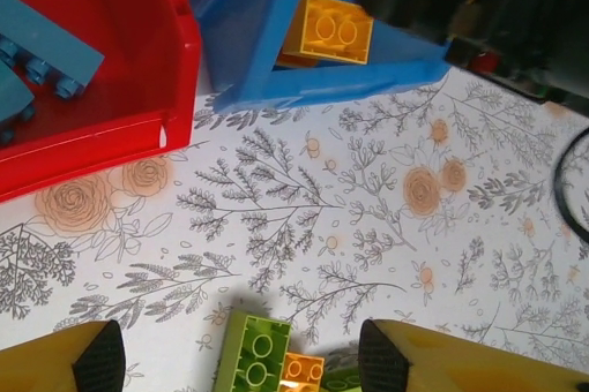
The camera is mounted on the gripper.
The red container at [67, 159], as compared with the light green lego at [254, 370], is found further to the left in the image.
Sliding the light green lego at [254, 370] over to the red container at [67, 159] would move it in the image in this vertical direction: up.
